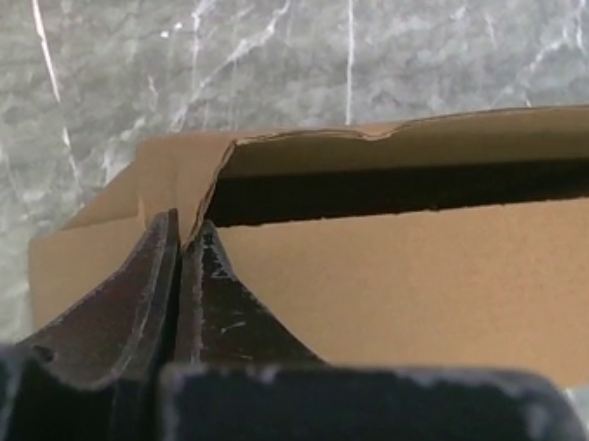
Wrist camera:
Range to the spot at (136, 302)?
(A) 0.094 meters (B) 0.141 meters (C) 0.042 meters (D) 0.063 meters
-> (A)
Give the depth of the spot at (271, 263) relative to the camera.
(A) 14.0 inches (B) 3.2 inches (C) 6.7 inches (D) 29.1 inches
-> (C)
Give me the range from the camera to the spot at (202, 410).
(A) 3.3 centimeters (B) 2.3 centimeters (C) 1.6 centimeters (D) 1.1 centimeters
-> (A)
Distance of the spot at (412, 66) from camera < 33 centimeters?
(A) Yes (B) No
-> (B)
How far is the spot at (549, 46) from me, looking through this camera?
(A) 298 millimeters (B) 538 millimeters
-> (B)
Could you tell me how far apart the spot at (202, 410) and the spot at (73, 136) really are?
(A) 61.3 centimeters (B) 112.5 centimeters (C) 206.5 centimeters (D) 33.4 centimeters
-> (D)
